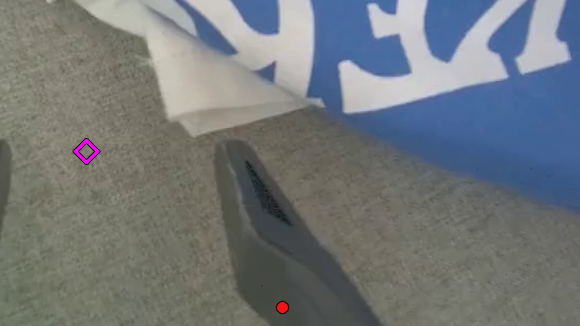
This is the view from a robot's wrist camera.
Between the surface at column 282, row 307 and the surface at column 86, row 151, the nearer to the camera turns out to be the surface at column 282, row 307.
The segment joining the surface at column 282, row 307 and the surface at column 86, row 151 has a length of 6.4cm.
